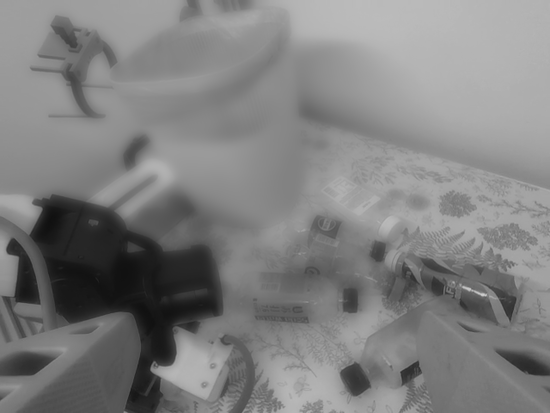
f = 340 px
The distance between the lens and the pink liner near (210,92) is 41.5 centimetres.
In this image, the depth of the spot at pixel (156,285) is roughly 28.3 centimetres.
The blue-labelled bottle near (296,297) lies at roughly 44.4 centimetres from the camera.
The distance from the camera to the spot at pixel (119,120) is 72.3 centimetres.
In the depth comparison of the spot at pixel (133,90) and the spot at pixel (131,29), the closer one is the spot at pixel (133,90).
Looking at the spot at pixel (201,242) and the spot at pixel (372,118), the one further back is the spot at pixel (372,118).
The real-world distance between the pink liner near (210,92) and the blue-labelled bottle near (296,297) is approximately 28.2 centimetres.
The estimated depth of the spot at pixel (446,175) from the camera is 61.5 centimetres.
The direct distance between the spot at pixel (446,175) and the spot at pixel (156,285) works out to 54.3 centimetres.
